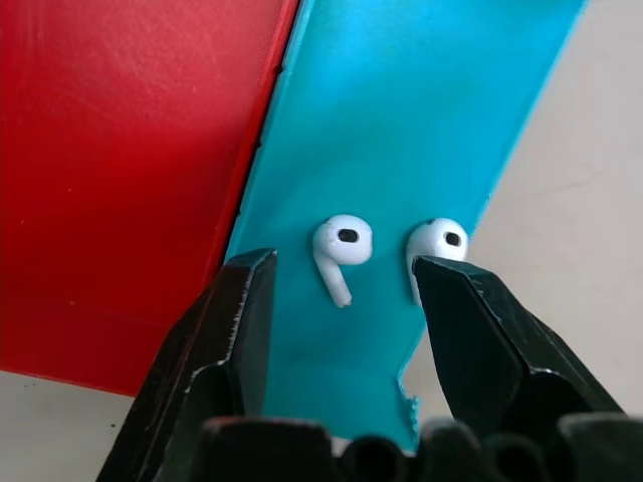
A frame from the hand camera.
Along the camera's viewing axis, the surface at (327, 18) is 102 mm out.
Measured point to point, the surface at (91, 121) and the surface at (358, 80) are 76 mm apart.
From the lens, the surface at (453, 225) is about 116 mm away.
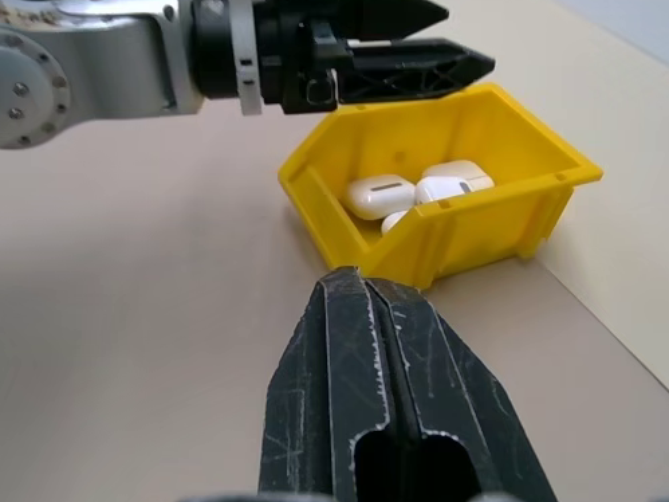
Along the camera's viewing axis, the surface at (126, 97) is 242 mm out.
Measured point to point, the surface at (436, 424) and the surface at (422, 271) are 257 mm apart.
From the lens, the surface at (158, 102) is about 250 mm away.
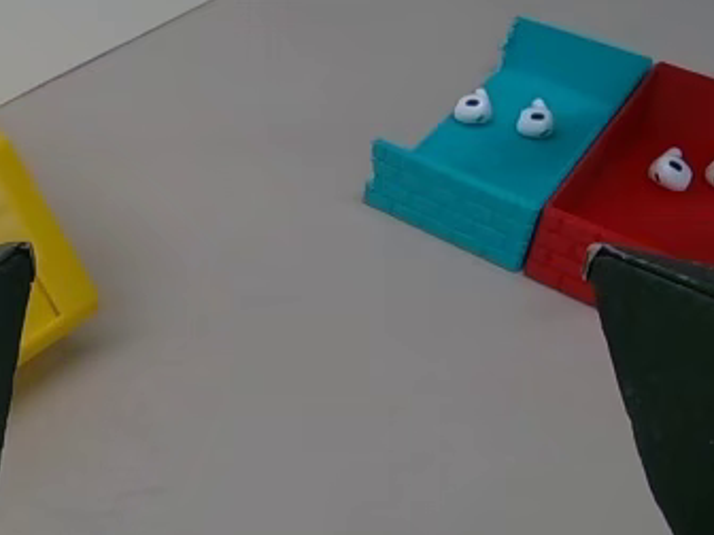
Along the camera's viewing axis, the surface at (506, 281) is 326 mm out.
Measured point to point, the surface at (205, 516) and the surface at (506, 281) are 148 mm apart.
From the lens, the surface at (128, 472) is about 243 mm away.
